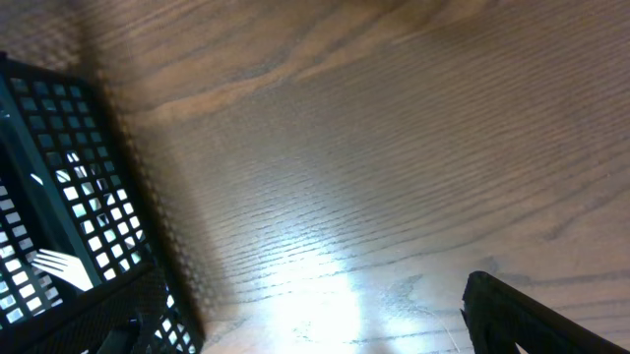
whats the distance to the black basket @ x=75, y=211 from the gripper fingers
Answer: 7.4 inches
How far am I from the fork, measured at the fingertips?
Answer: 11.4 inches
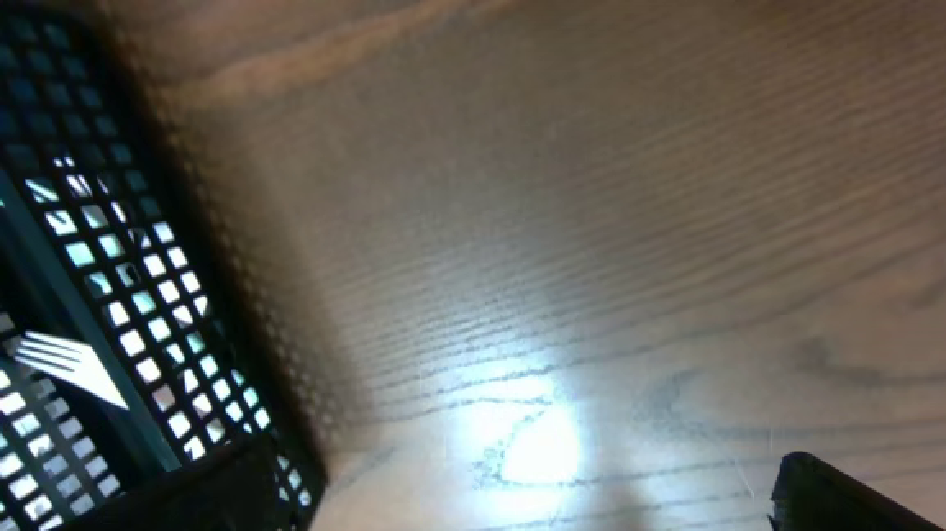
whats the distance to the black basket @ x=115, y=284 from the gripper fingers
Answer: 7.5 inches
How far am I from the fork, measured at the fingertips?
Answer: 11.2 inches
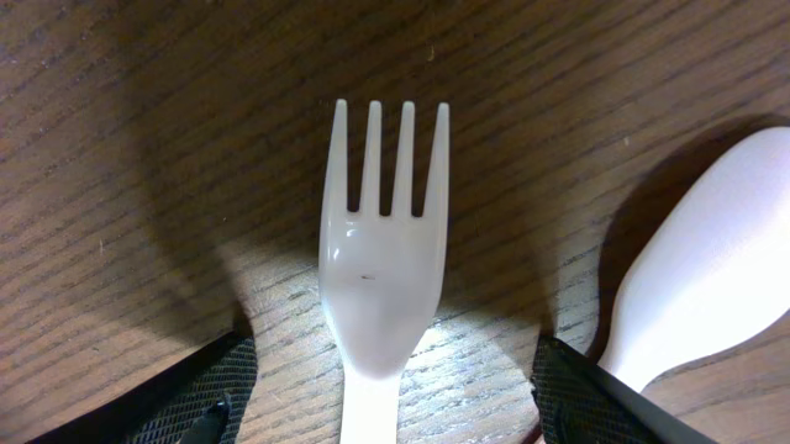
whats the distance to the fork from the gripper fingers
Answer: 1.2 inches
